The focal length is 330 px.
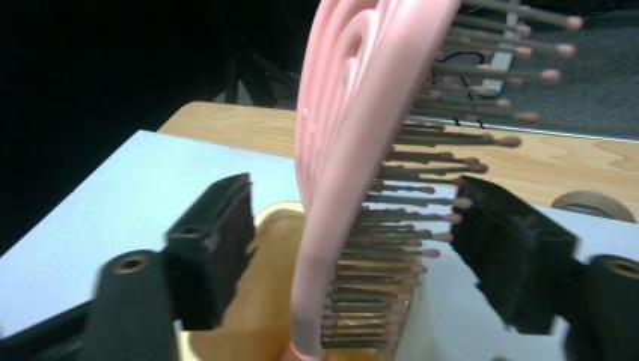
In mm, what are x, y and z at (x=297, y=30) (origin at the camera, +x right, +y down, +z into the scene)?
(-81, -574, 1255)

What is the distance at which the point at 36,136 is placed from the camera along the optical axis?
2.844ft

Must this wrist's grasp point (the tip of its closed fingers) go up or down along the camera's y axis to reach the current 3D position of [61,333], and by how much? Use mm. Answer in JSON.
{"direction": "down", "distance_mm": 22}

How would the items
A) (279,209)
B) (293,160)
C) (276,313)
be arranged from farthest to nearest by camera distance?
1. (293,160)
2. (276,313)
3. (279,209)

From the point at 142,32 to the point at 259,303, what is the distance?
1.130 m

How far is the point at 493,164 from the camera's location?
0.294 m

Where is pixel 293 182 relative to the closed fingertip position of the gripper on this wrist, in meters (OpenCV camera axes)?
(-0.034, -0.004, 0.215)

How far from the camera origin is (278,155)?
383mm

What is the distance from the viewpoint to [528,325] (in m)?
0.073

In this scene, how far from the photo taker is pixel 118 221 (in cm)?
36.7

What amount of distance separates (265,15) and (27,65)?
76.5cm

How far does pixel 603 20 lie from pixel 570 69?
350 mm

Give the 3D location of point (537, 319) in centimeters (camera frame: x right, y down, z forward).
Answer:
(4.9, 3.1, 7.3)

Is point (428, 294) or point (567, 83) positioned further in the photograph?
point (567, 83)

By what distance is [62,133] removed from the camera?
91.0 centimetres

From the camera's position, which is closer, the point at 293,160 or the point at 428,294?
the point at 428,294

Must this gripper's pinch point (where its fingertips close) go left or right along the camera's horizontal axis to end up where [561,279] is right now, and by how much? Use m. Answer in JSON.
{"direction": "right", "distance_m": 0.043}

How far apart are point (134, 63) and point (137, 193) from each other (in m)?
0.825

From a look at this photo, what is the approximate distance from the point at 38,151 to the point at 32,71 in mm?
207

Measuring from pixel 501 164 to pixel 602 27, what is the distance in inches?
58.25

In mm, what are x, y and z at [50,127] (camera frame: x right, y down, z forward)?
(-732, -145, 886)

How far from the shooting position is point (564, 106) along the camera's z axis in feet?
3.529

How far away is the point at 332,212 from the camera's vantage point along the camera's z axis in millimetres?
62

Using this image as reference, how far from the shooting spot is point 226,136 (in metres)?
0.447

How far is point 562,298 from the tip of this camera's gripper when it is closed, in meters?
0.064

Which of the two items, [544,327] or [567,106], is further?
[567,106]

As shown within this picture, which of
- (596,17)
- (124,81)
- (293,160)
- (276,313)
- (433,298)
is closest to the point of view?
(276,313)
